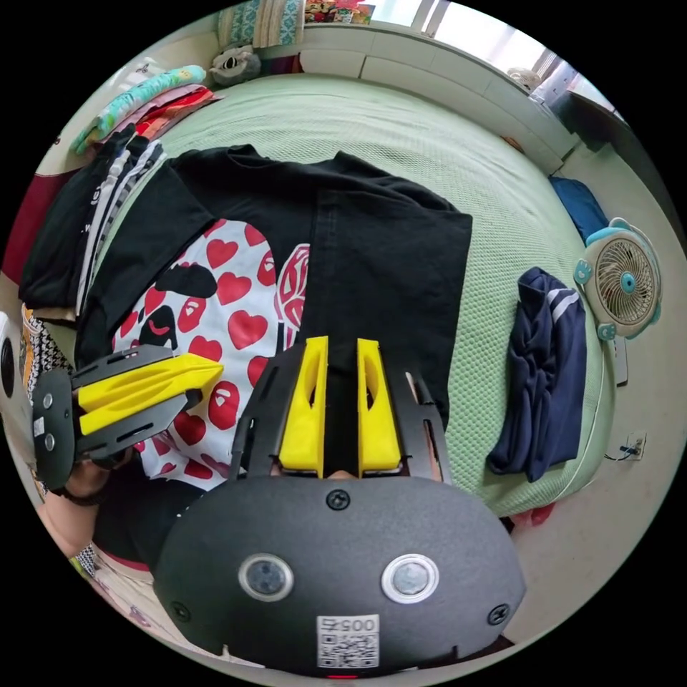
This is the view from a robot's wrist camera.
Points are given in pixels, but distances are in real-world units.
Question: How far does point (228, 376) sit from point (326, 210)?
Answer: Roughly 202 millimetres.

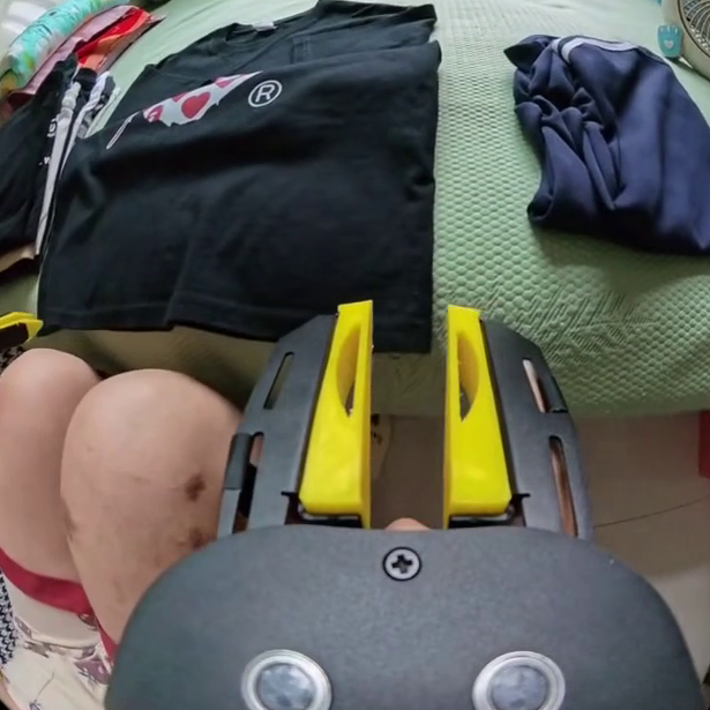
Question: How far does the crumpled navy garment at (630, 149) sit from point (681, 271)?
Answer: Roughly 107 millimetres.

